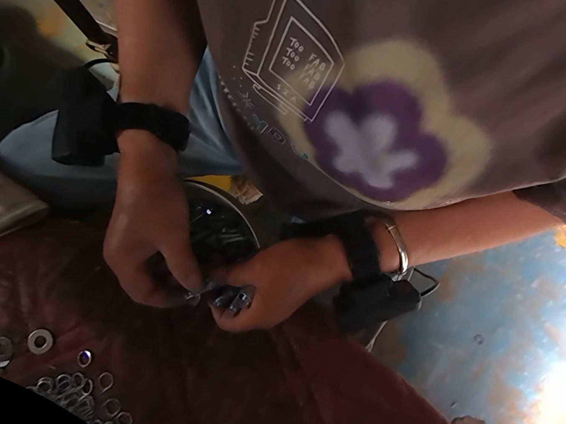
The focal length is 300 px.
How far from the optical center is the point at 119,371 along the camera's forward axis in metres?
0.26

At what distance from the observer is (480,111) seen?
0.16 metres

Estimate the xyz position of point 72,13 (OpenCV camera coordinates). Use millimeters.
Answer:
(-470, -444, 665)

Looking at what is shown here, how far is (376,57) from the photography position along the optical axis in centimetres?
15.6

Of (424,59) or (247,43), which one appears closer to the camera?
(424,59)

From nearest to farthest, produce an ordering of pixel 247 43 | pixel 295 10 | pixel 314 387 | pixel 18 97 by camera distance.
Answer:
pixel 295 10
pixel 247 43
pixel 314 387
pixel 18 97

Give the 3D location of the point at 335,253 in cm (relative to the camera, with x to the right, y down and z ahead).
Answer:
(4.3, 3.4, 24.4)

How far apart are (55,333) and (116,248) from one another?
0.13 metres

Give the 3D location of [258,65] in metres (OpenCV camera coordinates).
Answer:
(-0.017, -0.099, 0.202)

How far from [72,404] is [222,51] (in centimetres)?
31.6

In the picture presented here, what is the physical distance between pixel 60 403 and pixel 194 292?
154 millimetres

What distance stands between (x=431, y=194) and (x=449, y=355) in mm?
679

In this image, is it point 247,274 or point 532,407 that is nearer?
point 247,274

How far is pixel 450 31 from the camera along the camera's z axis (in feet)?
0.46

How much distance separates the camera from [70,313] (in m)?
0.28

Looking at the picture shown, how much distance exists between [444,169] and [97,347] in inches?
12.50

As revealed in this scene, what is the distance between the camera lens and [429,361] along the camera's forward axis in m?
0.70

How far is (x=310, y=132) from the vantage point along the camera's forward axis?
21.3cm

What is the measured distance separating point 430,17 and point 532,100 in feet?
0.21

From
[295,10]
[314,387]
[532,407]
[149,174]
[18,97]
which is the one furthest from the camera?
[18,97]

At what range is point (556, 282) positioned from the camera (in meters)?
0.73

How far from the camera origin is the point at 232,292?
0.27 metres

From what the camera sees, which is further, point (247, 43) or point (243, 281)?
point (243, 281)
